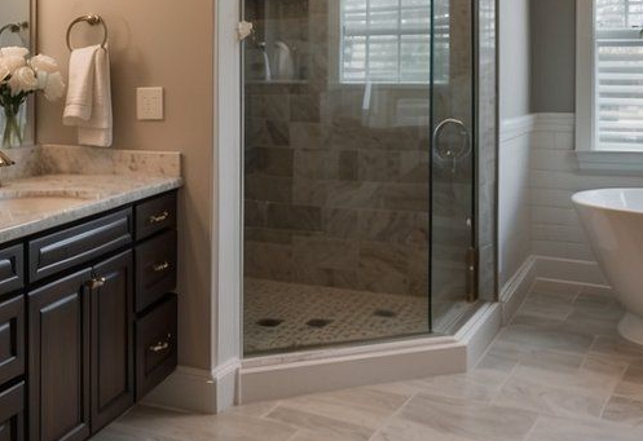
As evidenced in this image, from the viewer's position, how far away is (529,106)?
421 cm

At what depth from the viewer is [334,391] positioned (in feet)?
10.2

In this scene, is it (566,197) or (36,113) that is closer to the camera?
(36,113)

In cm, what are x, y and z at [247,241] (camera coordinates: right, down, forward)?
(-31, 7, 315)

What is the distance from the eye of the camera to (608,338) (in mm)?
3619

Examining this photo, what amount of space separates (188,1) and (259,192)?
3.10ft

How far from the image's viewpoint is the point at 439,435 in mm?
2747

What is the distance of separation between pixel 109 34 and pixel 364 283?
169cm

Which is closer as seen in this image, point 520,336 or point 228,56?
point 228,56

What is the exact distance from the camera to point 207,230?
9.23 feet

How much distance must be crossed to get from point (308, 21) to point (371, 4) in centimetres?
30

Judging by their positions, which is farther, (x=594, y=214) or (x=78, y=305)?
(x=594, y=214)

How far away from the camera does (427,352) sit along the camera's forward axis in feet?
10.5

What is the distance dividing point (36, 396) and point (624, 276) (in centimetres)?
256

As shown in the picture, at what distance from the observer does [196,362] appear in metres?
2.92

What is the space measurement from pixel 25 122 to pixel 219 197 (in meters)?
0.88

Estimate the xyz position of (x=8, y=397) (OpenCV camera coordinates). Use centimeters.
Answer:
(-84, 46, 208)

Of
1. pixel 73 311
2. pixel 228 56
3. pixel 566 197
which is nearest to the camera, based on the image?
pixel 73 311

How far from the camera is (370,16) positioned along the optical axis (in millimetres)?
3259

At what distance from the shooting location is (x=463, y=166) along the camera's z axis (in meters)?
3.46

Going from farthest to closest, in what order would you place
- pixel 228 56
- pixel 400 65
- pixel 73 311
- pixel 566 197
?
1. pixel 566 197
2. pixel 400 65
3. pixel 228 56
4. pixel 73 311

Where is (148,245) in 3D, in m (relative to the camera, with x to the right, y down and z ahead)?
(-0.62, 0.07, 2.66)

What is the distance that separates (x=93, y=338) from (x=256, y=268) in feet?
3.20
